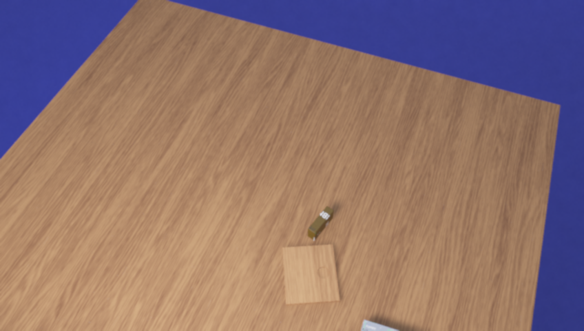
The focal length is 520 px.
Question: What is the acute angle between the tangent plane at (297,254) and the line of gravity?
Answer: About 90°.

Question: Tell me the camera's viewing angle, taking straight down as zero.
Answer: About 35°.

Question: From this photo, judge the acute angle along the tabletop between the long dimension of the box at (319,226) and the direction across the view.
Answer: About 53°.

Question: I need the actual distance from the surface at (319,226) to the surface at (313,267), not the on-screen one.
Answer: About 7.7cm.

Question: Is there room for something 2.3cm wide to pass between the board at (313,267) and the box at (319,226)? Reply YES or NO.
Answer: NO.

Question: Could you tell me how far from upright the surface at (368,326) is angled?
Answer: About 90°.

